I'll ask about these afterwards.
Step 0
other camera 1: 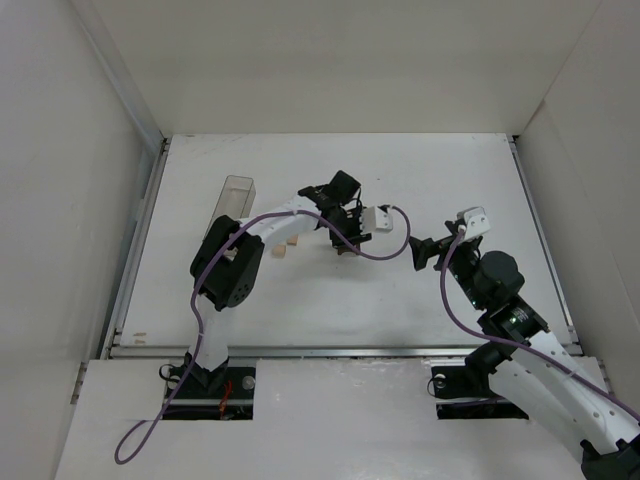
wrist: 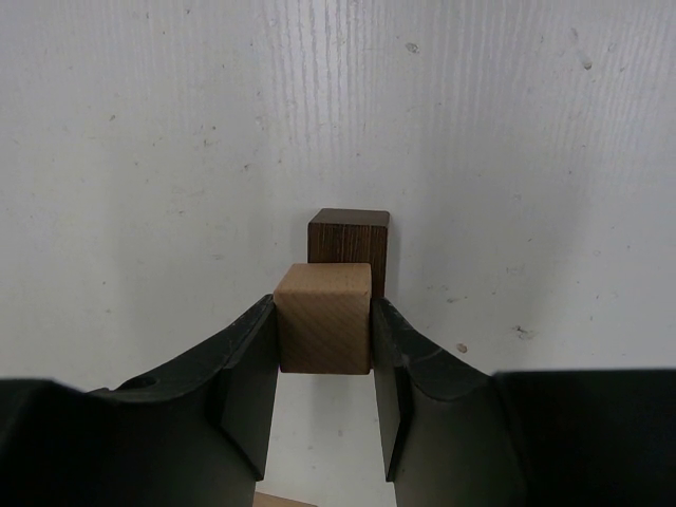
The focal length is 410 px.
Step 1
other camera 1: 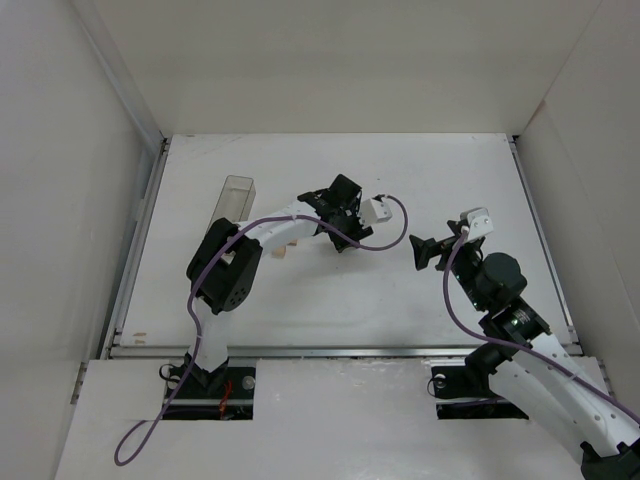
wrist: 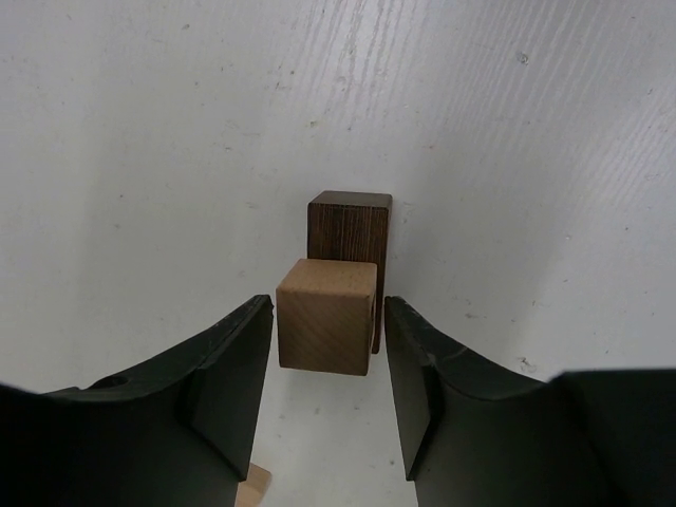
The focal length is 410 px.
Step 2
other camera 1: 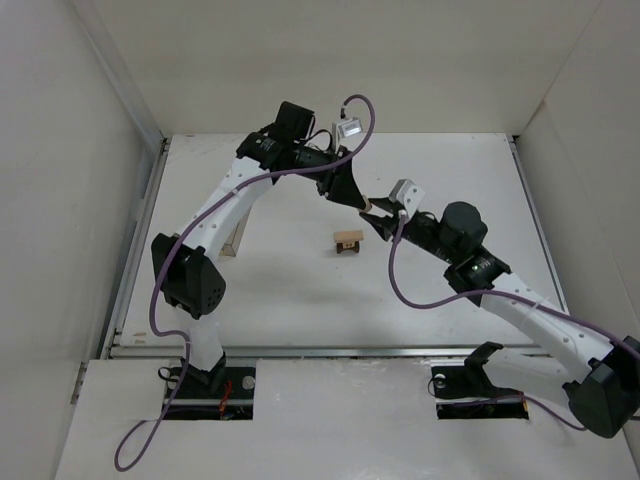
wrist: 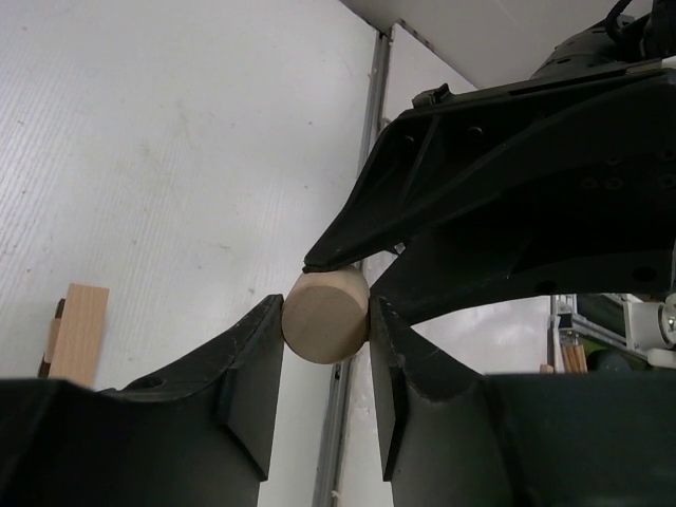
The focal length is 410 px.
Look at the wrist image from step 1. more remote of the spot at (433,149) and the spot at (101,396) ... spot at (433,149)
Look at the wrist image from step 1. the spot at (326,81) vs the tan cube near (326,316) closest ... tan cube near (326,316)
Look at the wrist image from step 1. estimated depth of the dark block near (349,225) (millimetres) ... 147
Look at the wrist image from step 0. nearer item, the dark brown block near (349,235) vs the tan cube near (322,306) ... tan cube
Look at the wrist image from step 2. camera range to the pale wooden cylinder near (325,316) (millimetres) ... 136
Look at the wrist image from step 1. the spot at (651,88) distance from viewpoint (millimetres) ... 145
